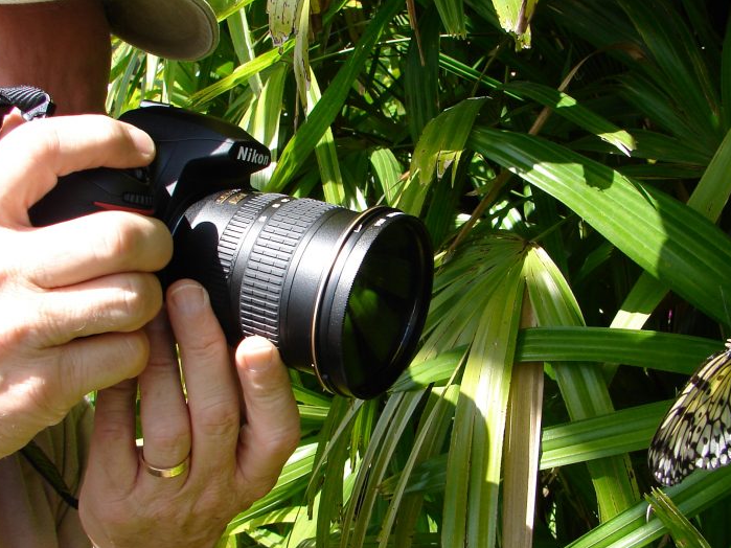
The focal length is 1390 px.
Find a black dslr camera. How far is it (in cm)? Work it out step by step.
Location: (272, 251)
Endpoints: (74, 173), (416, 339)
Size in pixels = sqrt((416 - 74)^2 + (339 - 173)^2) = 380 px
Real size: about 16.5 cm
Distance from the camera = focal length * real size / size in pixels = 1390 * 16.5 / 380 = 60.4 cm
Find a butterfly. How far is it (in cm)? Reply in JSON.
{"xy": [704, 417], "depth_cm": 62.5}
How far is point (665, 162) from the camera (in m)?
0.747
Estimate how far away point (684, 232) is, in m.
0.664
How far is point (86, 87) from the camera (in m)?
0.690
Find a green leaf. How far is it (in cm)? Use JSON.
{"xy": [647, 229], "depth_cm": 66.7}
